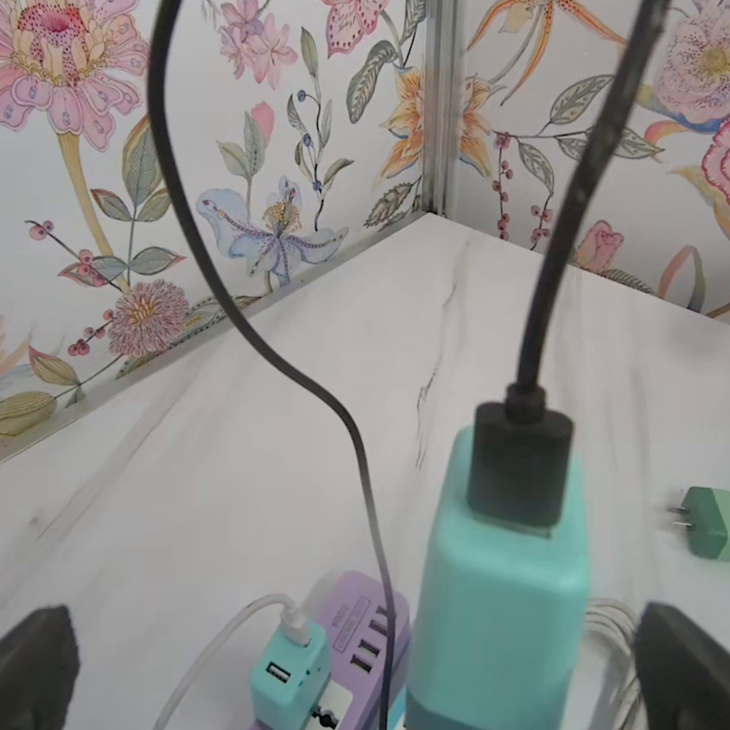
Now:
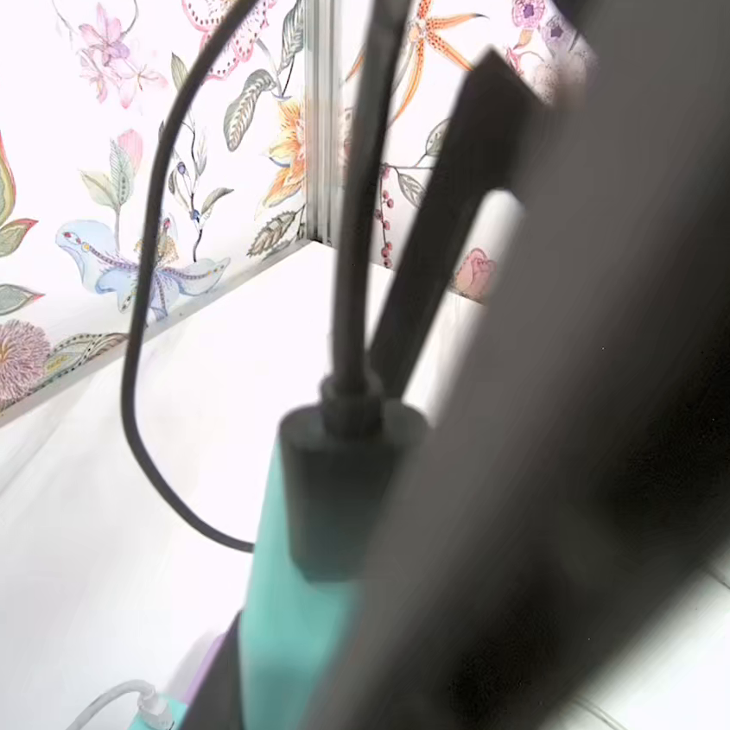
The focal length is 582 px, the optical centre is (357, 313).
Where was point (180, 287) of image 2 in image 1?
[302, 254]
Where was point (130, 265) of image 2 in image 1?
[259, 232]
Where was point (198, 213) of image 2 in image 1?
[320, 184]
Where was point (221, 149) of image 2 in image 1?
[344, 120]
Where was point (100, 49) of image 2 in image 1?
[239, 26]
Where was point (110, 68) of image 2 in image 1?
[246, 44]
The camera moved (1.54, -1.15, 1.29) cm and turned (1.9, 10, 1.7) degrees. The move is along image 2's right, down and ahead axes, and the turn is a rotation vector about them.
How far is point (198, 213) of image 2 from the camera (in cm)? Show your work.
Match in image 1: (320, 184)
Lens distortion: small, but non-square pixels can throw off triangulation
Depth by eye ≈ 69.5 cm
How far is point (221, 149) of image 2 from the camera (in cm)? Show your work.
Match in image 1: (344, 120)
Lens distortion: small, but non-square pixels can throw off triangulation
Depth by eye ≈ 69.7 cm
